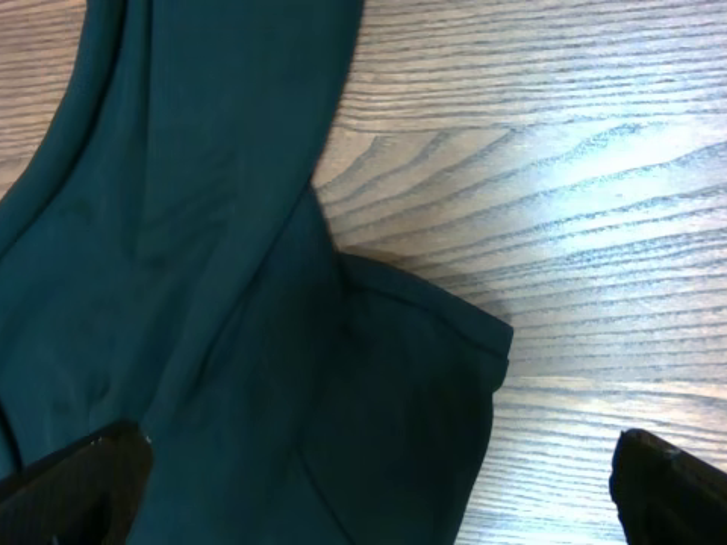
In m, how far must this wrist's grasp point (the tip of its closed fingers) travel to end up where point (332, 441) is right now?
0.173

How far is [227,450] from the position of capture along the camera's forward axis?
0.265 meters

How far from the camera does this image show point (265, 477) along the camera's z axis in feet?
0.878

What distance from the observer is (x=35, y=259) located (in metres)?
0.287

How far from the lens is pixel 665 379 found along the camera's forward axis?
0.222m

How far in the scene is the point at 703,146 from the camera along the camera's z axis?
0.208m

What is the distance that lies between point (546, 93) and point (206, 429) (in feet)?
0.780

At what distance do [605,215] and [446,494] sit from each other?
15.7 cm

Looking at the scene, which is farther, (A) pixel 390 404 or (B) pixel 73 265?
(B) pixel 73 265

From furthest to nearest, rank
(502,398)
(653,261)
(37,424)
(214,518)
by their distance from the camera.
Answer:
(37,424) → (214,518) → (502,398) → (653,261)

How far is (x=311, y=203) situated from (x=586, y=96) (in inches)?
5.38

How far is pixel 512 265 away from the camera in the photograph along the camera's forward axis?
0.233 m

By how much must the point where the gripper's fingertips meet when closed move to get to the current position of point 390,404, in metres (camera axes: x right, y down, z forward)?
(0.011, 0.033, 0.153)

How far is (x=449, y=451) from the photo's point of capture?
0.243 m

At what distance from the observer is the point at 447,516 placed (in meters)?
0.248

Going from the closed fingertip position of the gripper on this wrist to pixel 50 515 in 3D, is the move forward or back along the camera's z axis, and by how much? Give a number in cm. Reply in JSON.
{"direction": "back", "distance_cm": 2.5}

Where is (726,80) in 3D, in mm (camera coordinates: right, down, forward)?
(156, -82, 203)

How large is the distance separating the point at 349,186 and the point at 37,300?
197mm

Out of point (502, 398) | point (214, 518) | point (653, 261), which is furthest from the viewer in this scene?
point (214, 518)

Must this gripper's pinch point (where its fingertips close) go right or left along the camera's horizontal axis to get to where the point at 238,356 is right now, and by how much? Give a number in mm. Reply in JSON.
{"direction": "left", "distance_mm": 65}

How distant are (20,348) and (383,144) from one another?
0.247m

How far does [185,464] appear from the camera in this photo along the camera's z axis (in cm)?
27.1

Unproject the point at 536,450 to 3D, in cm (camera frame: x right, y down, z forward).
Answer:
(8.6, 8.8, 23.9)

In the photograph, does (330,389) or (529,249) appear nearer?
(529,249)

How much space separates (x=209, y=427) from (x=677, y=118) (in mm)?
270

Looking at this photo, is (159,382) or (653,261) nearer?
(653,261)

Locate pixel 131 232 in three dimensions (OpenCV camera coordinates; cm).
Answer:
(-12.5, -2.2, 27.0)
